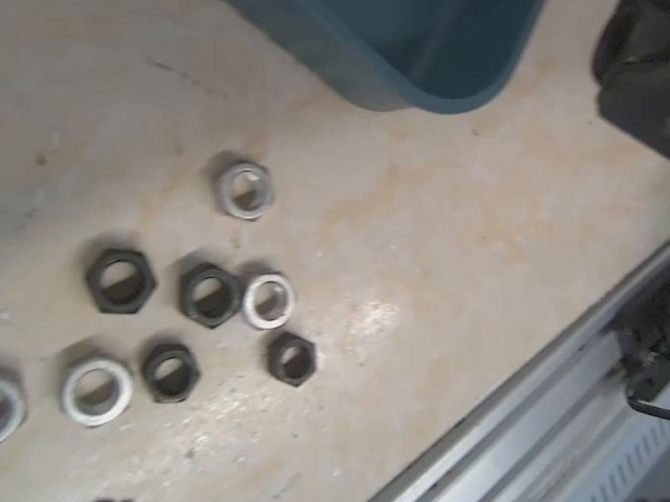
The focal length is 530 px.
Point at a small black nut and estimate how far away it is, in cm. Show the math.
Pixel: (172, 372)
Edges: (157, 344), (185, 400)
Apparent size = √((185 − 157)² + (400 − 344)²) = 63 px
Actual size ≈ 2.5 cm
Depth = focal length × actual size ÷ apparent size = 530 × 2.5 ÷ 63 = 21.0 cm
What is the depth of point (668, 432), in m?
0.42
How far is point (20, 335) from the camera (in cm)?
19.8
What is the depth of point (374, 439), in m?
0.28
